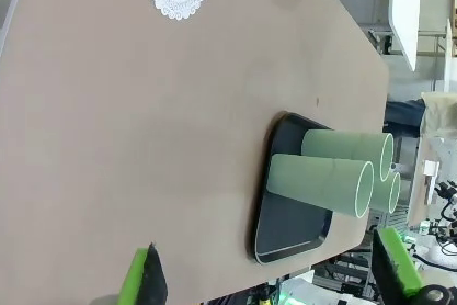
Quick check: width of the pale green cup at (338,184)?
I'd put it at 7.1 centimetres.

